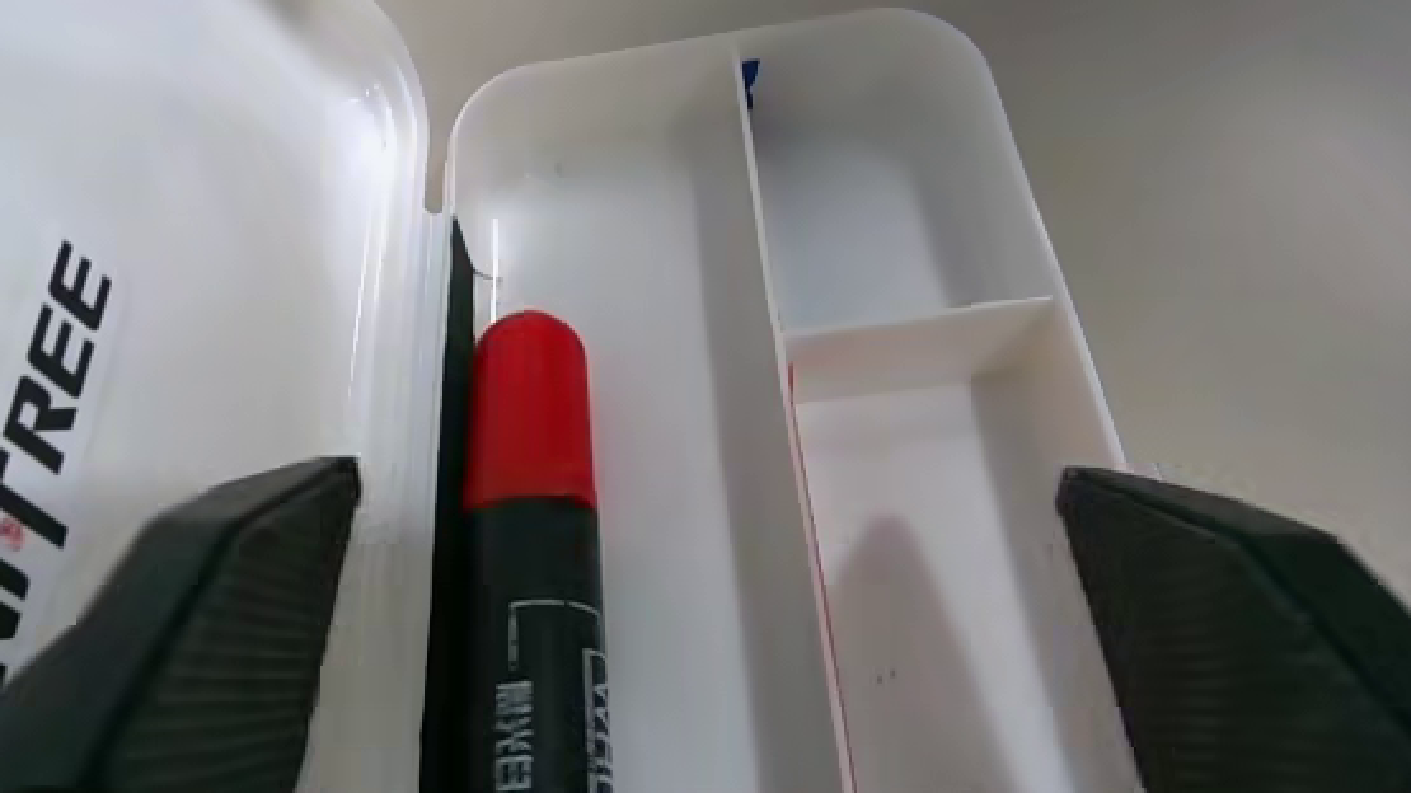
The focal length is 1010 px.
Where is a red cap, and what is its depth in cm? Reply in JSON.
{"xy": [530, 382], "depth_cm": 13.5}
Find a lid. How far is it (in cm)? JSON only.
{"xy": [141, 263], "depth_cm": 10.7}
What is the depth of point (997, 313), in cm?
13.3
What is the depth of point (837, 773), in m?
0.113
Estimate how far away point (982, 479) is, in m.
0.137
